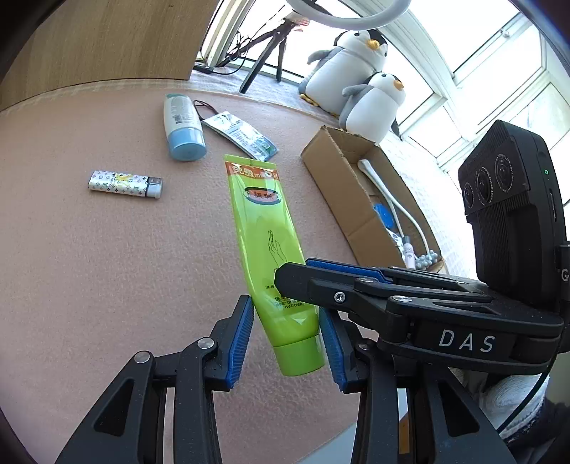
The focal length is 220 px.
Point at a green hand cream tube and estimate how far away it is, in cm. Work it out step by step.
Position in the image: (265, 228)
Endpoints: (243, 270), (303, 254)
Apparent size = sqrt((303 - 243)^2 + (270 - 254)^2) = 62 px
Physical size ≈ 3.9 cm
Distance from the camera = focal length * physical size / apparent size = 220 * 3.9 / 62 = 13.8 cm
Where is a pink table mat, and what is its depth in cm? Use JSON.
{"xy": [107, 286], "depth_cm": 13.3}
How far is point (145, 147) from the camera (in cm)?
20.4
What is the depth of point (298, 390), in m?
0.17
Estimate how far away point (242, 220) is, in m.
0.13
